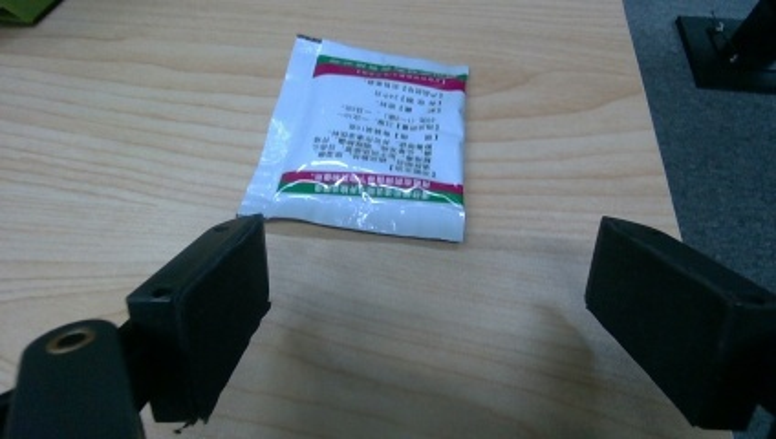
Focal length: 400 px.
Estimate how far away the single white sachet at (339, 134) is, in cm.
14.3
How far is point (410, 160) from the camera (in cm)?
13.1
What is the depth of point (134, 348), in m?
0.061
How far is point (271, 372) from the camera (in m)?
0.103
